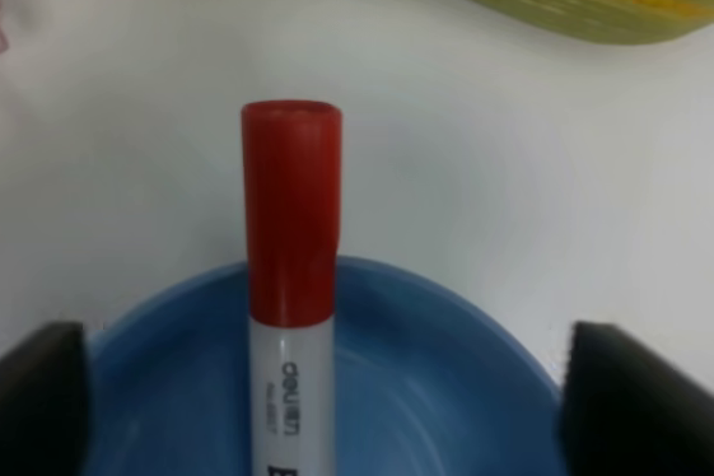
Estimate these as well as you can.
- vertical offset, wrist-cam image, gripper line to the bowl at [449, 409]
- down 49 mm
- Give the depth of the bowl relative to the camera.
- about 190 mm
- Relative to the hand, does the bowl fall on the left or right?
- right
